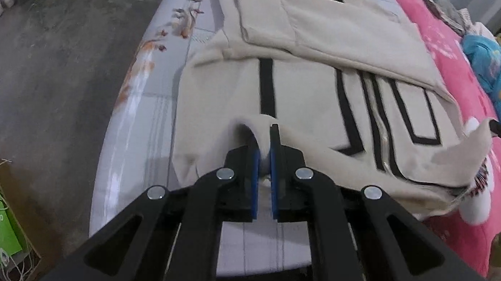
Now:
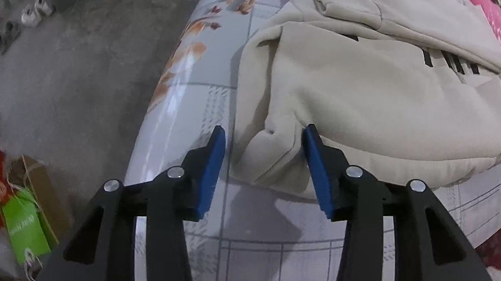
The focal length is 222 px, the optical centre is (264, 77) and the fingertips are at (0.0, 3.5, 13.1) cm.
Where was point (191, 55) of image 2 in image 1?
[144, 71]
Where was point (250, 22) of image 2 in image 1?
[189, 45]
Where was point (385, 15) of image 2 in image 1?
[300, 40]
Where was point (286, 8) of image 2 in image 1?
[217, 35]
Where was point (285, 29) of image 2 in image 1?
[212, 55]
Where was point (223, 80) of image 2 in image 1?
[167, 91]
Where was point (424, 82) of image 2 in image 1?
[332, 101]
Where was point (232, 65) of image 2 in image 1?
[174, 80]
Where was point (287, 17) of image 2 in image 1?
[216, 44]
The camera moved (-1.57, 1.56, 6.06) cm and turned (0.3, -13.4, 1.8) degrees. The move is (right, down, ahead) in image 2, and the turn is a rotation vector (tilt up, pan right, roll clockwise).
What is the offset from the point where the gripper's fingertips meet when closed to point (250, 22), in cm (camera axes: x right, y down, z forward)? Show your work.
Match in image 1: (189, 45)
Lens distortion: small
Without the rotation = (189, 45) rotated by (-0.3, 13.4, -1.8) degrees = (243, 49)
Parallax in y = 49 - 22 = 27 px
Pixels from centre = 49 - 77 = -28 px
Depth = (focal length * move down - pixels from centre * move ahead) / parallax = (222 * 1.56 - (-28) * 6.06) / 27 = (346.32 - (-169.68)) / 27 = 516 / 27 = 19.1 cm
Right of the camera: about -1.2 cm
Down from the camera: about -4.9 cm
From the fingertips = (right, down, depth) - fingertips = (-1.2, -4.9, 19.1) - (0.0, 3.5, 13.1) = (-1.2, -8.4, 6.0) cm
Would closing now pinch that exact spot? no
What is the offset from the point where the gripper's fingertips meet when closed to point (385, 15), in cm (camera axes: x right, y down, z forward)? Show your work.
Match in image 1: (300, 40)
Lens distortion: too large to triangulate
Depth: about 19.0 cm
Right of the camera: about 12.0 cm
Down from the camera: about -6.2 cm
From the fingertips = (right, down, depth) - fingertips = (12.0, -6.2, 19.0) - (0.0, 3.5, 13.1) = (12.0, -9.7, 5.9) cm
Would closing now pinch that exact spot? no
